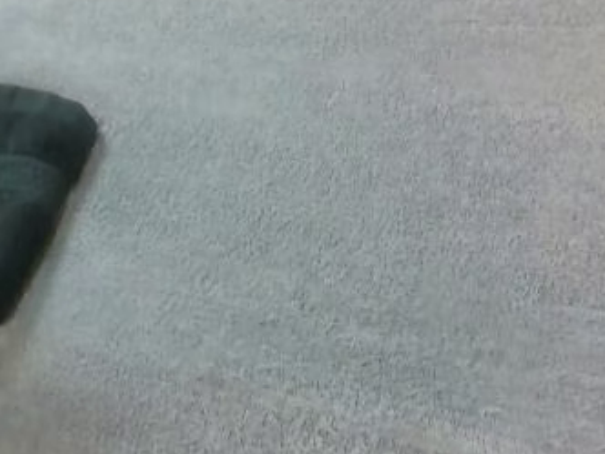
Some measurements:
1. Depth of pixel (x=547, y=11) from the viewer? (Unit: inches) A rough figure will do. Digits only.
24
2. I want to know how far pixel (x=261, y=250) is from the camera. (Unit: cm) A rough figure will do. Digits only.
59
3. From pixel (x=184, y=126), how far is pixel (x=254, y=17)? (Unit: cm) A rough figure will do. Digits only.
9
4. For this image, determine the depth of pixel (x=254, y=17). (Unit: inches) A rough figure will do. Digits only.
28
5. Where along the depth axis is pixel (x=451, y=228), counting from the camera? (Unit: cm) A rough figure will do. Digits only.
55
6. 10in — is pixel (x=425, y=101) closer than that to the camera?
No.
